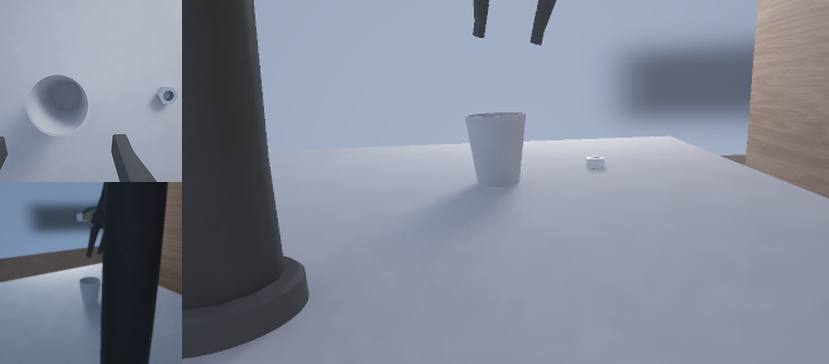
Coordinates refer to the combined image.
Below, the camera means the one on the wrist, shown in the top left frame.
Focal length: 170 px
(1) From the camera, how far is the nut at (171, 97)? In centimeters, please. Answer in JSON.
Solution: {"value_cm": 28.3}
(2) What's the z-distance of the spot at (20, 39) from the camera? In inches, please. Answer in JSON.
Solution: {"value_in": 10.9}
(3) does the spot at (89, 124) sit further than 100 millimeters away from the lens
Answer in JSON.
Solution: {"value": true}
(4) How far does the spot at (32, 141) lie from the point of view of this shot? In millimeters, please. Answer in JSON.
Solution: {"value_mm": 300}
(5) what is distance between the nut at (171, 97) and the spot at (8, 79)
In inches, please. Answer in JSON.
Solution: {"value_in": 10.8}
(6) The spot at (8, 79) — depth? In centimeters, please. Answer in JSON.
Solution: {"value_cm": 28.6}
